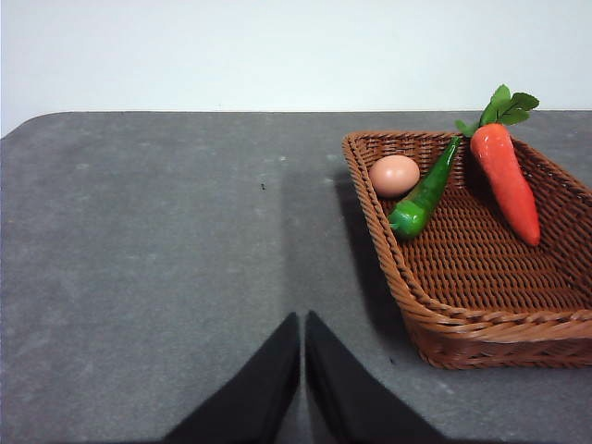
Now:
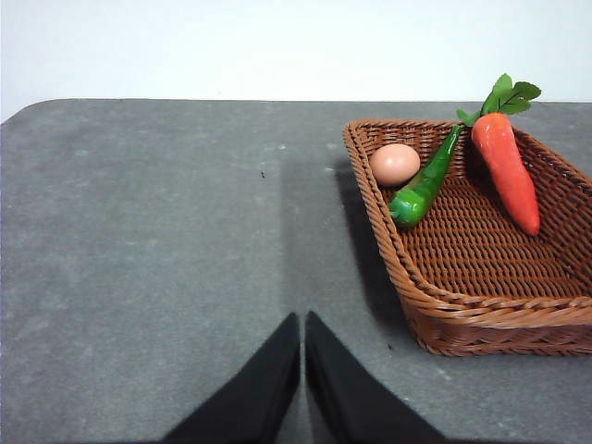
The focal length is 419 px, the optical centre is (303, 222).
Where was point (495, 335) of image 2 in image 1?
[497, 348]
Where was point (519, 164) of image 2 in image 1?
[518, 174]
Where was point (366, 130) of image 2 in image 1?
[366, 142]
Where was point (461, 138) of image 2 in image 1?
[460, 148]
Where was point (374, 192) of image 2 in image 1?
[373, 205]
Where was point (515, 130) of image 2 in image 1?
[514, 141]
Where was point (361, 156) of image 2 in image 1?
[360, 168]
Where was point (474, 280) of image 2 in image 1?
[475, 292]
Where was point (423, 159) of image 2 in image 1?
[422, 170]
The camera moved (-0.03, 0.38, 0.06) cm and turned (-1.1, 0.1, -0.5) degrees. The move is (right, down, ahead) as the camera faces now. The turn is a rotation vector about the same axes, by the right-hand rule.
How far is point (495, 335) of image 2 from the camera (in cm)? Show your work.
Match in image 1: (497, 348)
Lens distortion: small
Without the rotation = (497, 348) rotated by (1.1, -0.1, 0.5) degrees = (494, 341)
Shift in y = 341 - 335 = 6 px, too small to triangulate
Depth: about 24.4 cm
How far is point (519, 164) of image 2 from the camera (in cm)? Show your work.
Match in image 1: (518, 174)
Lens distortion: small
Without the rotation = (518, 174) rotated by (1.1, -0.1, 0.5) degrees = (518, 168)
Shift in y = 168 - 164 = 4 px, too small to triangulate
Depth: about 40.6 cm
